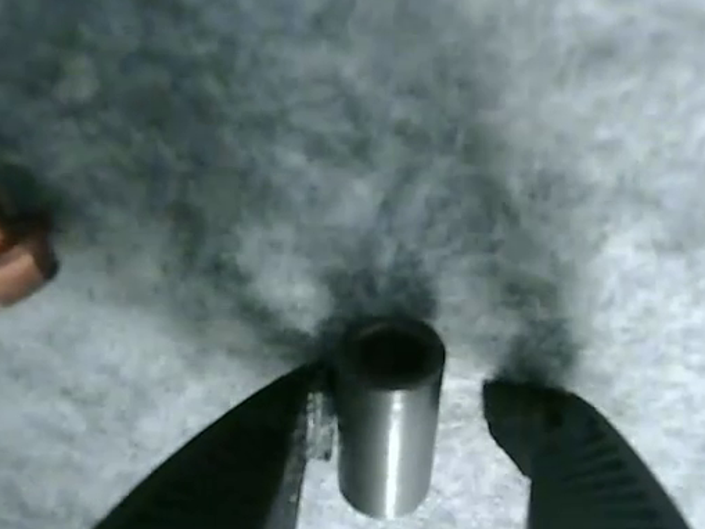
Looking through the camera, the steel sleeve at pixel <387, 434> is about 0.097 metres away.
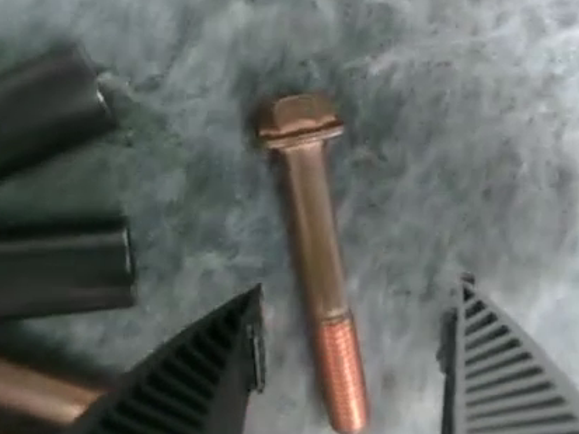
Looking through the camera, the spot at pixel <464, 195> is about 0.147 metres away.
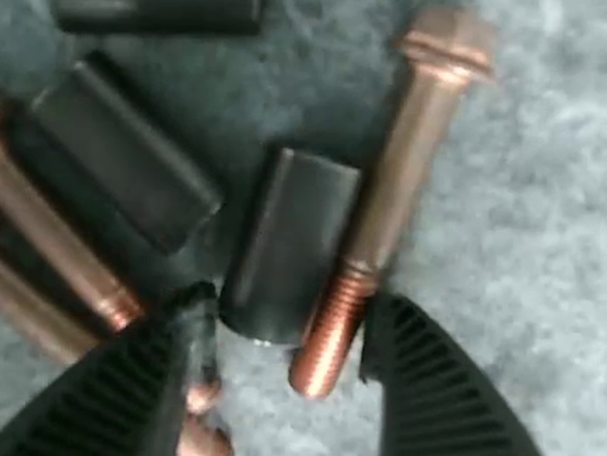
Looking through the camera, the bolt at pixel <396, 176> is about 0.111 metres away.
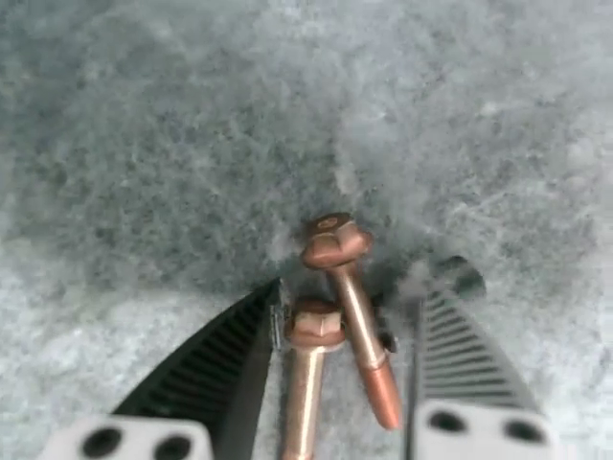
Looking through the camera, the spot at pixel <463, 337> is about 0.097 metres away.
